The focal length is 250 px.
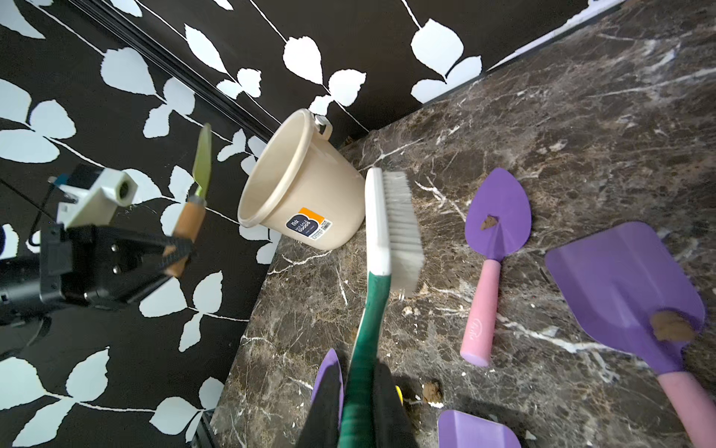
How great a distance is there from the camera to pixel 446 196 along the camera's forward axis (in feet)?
1.217

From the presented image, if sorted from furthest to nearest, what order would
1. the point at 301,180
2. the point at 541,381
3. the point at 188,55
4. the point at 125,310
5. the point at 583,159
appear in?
the point at 188,55, the point at 125,310, the point at 301,180, the point at 583,159, the point at 541,381

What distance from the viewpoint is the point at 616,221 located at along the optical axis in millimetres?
226

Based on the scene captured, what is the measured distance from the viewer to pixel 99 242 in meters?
0.240

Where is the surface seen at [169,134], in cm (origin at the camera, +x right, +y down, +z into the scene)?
(-46.6, -22.5, 63.2)

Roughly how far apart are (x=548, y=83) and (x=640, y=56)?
0.080 m

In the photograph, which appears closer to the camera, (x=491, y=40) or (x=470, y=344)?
(x=470, y=344)

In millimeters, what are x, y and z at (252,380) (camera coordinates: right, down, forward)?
(-220, 303, 540)

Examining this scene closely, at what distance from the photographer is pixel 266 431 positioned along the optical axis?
443mm

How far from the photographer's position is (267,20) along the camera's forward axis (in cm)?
47.8

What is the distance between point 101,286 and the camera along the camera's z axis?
227 millimetres

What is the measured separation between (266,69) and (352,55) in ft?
0.716

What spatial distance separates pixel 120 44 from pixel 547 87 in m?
0.865

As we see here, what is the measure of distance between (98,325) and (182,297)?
5.95 inches

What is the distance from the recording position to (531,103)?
1.098 feet

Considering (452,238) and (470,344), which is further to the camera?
(452,238)

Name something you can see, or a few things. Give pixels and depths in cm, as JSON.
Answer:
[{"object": "brush", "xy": [391, 217], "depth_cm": 14.0}]

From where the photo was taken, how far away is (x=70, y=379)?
19.55 inches
